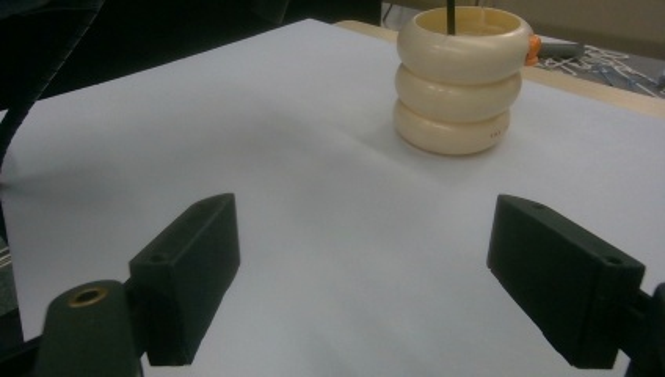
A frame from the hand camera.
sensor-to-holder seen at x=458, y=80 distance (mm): 246
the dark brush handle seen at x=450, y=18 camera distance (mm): 275
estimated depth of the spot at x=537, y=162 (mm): 284
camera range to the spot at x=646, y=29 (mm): 1141
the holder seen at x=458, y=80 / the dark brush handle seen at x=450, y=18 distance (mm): 67
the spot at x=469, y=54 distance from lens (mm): 233
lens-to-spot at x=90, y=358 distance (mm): 47
